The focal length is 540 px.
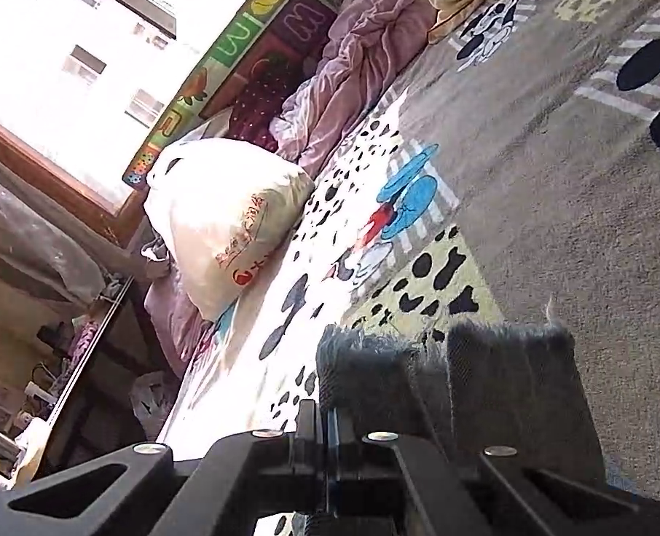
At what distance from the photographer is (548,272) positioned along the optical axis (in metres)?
0.346

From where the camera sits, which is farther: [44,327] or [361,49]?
[44,327]

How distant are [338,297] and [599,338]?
1.274 feet

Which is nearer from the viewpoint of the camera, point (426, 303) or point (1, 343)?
point (426, 303)

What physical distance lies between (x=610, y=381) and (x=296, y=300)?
0.577 meters

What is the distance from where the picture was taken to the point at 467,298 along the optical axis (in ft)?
1.334

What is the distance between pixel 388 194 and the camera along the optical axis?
703 millimetres

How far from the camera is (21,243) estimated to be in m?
1.682

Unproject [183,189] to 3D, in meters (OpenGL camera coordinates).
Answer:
(-0.323, 0.175, -1.167)

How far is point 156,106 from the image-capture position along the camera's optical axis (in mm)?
1684

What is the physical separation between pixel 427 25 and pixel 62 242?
1.390m

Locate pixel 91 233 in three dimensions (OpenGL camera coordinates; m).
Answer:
(-0.852, 0.128, -1.811)

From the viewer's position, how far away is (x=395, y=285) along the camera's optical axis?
53.8 cm

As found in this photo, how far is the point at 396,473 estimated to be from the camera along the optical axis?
0.291ft

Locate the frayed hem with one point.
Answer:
(474, 381)

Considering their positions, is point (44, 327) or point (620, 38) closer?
point (620, 38)

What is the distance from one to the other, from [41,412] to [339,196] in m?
1.377

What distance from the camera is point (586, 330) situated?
0.938 ft
